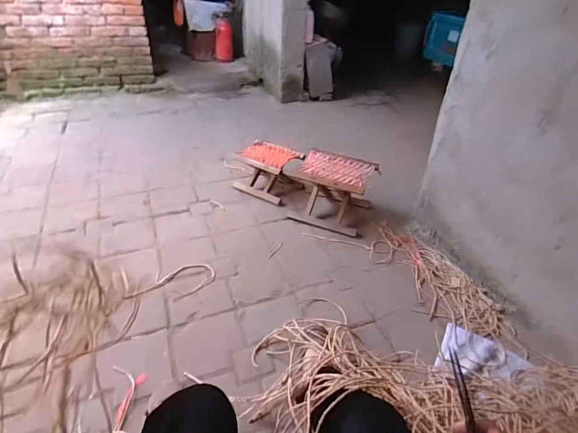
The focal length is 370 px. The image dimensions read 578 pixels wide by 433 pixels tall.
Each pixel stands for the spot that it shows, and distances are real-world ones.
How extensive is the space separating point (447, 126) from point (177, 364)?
47.29 inches

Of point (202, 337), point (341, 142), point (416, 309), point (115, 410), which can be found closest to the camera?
point (115, 410)

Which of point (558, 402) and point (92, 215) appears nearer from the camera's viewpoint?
point (558, 402)

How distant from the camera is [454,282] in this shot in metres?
1.379

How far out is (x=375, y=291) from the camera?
4.366 feet

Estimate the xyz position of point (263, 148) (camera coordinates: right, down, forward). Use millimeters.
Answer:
(-124, -332, 1820)

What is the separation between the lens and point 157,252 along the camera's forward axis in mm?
1448

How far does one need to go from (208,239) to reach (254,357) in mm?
608

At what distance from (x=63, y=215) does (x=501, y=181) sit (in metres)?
1.734

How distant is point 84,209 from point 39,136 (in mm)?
999

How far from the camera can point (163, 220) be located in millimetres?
1629

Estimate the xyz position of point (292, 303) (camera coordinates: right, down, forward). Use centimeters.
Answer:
(1.3, 29.2, 122.7)

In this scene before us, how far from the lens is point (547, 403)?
3.269ft

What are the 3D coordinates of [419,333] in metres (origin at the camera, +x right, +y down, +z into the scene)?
(0.427, 0.383, 1.178)

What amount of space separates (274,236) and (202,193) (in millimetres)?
493

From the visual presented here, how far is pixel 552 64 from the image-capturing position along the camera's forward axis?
0.963m

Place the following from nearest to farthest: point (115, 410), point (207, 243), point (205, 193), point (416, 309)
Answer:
1. point (115, 410)
2. point (416, 309)
3. point (207, 243)
4. point (205, 193)

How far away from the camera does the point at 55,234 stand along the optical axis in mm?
1521

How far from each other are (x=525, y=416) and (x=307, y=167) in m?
1.135

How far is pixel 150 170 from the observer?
2.016m

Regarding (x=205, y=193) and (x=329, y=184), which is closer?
(x=329, y=184)

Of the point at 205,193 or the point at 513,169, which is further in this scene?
the point at 205,193

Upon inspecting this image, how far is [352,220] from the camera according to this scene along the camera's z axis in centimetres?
170.4
